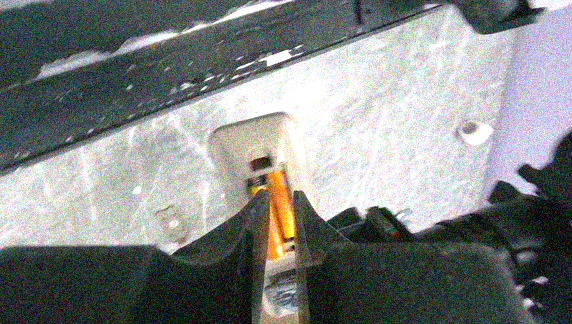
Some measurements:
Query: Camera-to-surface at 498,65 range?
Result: Maybe 21.7 inches.
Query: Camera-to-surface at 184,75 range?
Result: 12.2 inches, roughly.
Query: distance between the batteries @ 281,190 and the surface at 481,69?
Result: My estimate is 21.6 inches.
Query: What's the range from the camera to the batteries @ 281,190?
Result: I'd say 6.2 inches.
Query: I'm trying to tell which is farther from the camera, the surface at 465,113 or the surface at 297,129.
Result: It's the surface at 465,113.
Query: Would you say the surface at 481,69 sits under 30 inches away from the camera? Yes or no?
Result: yes
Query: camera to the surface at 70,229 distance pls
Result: Maybe 12.9 inches.
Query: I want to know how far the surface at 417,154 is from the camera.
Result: Estimated at 21.9 inches.
